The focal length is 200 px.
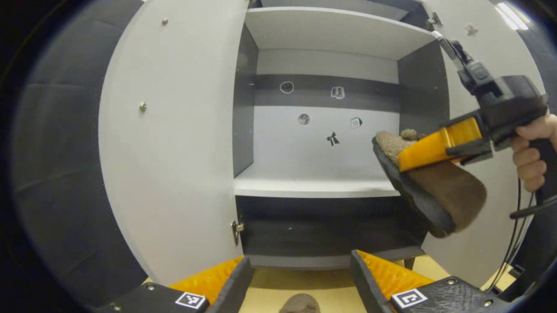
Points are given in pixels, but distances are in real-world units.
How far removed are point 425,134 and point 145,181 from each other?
589 millimetres

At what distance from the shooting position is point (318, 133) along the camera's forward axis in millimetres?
560

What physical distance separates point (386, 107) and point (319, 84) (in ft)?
0.77

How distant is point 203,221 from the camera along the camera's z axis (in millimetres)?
225

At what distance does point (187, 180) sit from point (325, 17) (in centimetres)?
49.3

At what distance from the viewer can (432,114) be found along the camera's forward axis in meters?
0.38

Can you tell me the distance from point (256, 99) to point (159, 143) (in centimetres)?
43.7

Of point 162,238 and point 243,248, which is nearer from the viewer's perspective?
point 162,238

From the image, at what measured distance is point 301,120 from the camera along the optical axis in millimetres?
555

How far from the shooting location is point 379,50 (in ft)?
1.55

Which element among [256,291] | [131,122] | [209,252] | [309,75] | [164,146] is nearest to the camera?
[131,122]

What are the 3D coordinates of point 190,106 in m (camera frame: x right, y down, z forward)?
(-0.101, -0.064, 0.198)

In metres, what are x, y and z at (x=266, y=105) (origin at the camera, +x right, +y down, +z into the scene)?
(-0.037, -0.170, 0.551)

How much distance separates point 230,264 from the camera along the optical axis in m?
0.12

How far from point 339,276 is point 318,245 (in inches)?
4.50

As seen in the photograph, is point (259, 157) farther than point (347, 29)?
Yes

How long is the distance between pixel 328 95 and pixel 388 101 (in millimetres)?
208

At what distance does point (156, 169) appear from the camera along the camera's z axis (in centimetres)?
14.6

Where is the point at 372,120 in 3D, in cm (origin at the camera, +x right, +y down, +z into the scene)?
(29.2, -13.2, 54.6)

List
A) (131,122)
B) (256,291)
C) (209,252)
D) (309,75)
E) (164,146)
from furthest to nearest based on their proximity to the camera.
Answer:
(309,75), (256,291), (209,252), (164,146), (131,122)

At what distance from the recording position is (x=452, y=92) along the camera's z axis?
0.960 feet

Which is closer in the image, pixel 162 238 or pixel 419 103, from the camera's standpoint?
pixel 162 238

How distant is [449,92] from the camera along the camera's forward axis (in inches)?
11.97
